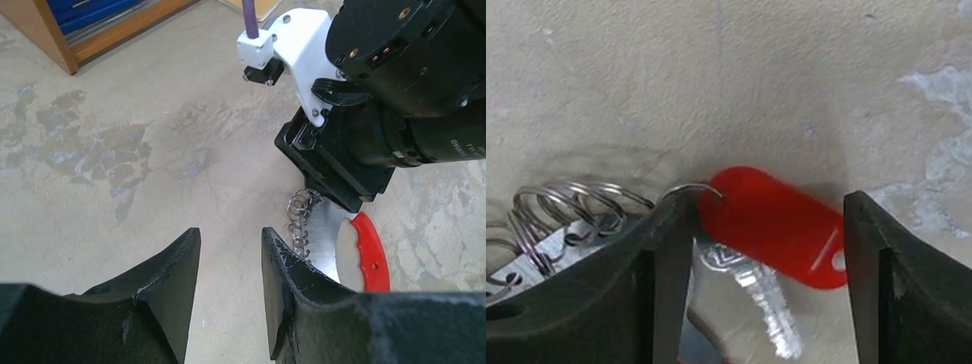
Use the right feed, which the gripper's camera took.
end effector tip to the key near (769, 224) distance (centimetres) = 0.6
